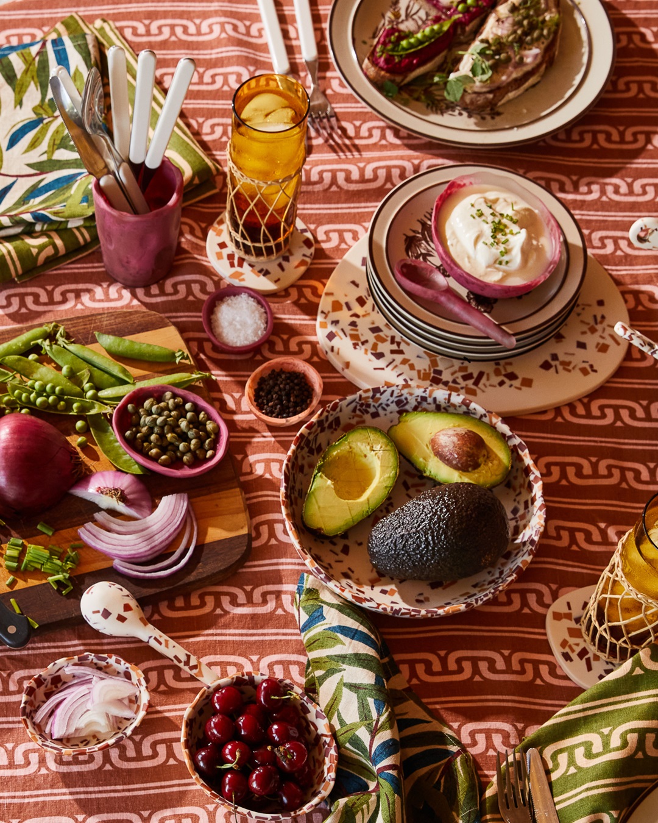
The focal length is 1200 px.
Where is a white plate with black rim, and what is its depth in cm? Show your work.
Position in the image: (415, 242)
Opposite edges: (371, 224), (578, 291)
Size in pixels = sqrt((578 - 371)^2 + (291 - 224)^2) = 218 px
Real size ≈ 18.8 cm
Depth = focal length * real size / size in pixels = 1200 * 18.8 / 218 = 103.5 cm
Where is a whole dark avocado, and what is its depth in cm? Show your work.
Position in the image: (440, 534)
Opposite edges: (369, 554), (505, 516)
Size in pixels = sqrt((505 - 369)^2 + (554 - 516)^2) = 141 px
Real size ≈ 10.4 cm
Depth = focal length * real size / size in pixels = 1200 * 10.4 / 141 = 88.5 cm
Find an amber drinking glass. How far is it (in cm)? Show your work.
Position in the image: (265, 164)
Opposite edges: (256, 260), (274, 74)
Size in pixels = sqrt((274 - 256)^2 + (260 - 74)^2) = 187 px
Real size ≈ 15.5 cm
Depth = focal length * real size / size in pixels = 1200 * 15.5 / 187 = 99.5 cm
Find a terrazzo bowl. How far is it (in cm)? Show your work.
Position in the image: (409, 484)
Opposite edges: (286, 462), (532, 555)
Size in pixels = sqrt((532 - 286)^2 + (555 - 462)^2) = 263 px
Real size ≈ 20.7 cm
Depth = focal length * real size / size in pixels = 1200 * 20.7 / 263 = 94.4 cm
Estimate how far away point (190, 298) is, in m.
1.05
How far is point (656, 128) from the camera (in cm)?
117.8
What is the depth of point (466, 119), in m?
1.12
